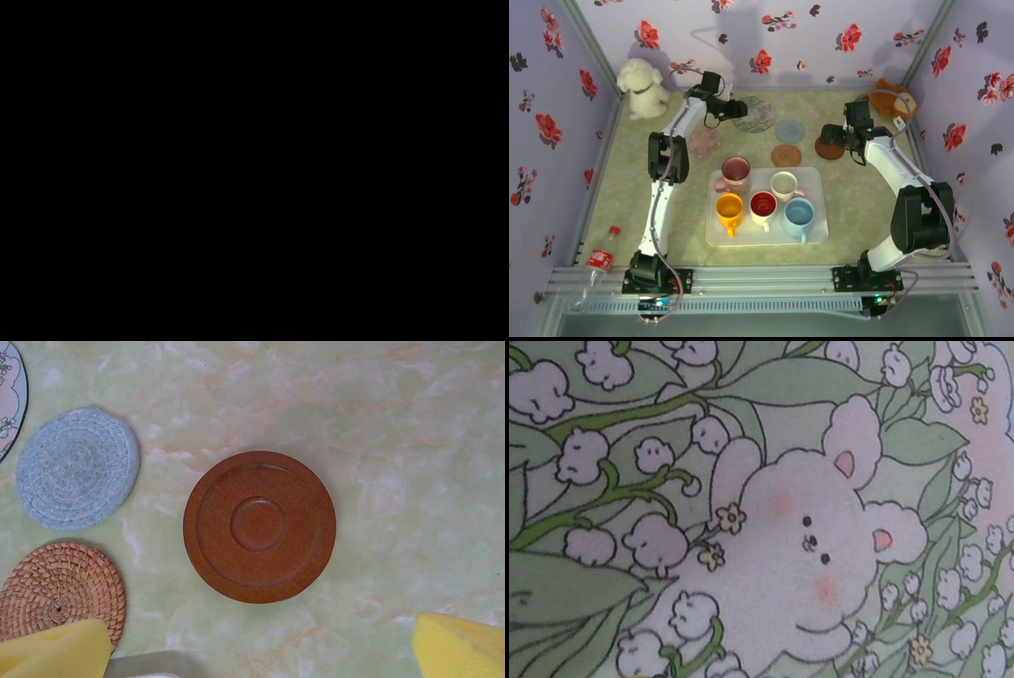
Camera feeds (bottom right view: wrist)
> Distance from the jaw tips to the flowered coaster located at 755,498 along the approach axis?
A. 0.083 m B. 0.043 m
B
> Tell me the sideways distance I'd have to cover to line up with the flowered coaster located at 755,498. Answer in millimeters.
left by 11 mm
